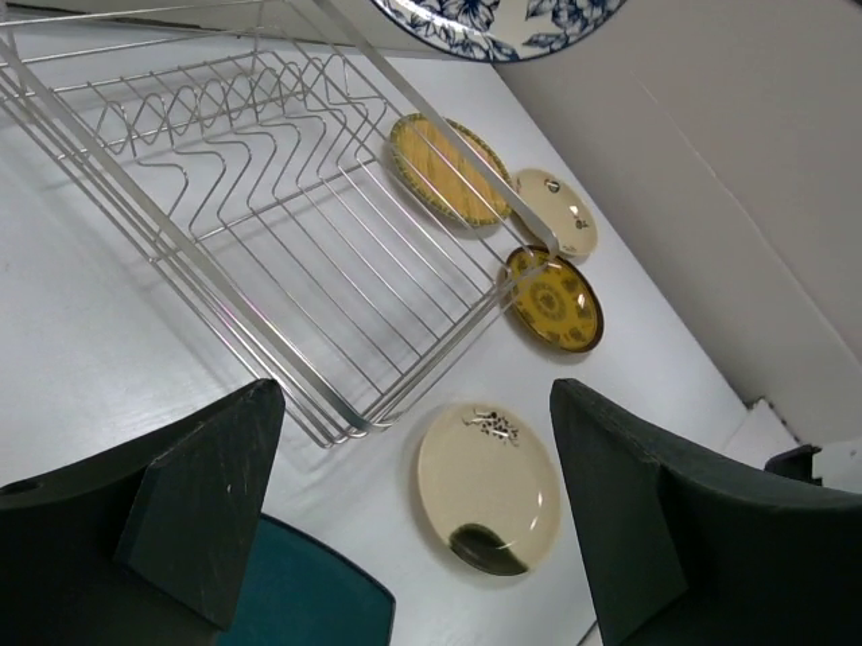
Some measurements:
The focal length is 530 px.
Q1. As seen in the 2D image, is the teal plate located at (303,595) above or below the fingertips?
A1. Below

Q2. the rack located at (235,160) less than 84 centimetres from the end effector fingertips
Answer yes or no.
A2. Yes

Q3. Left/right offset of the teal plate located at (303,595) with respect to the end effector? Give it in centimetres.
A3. 8.0 to the left

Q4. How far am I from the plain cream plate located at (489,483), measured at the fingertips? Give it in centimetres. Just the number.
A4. 34.5

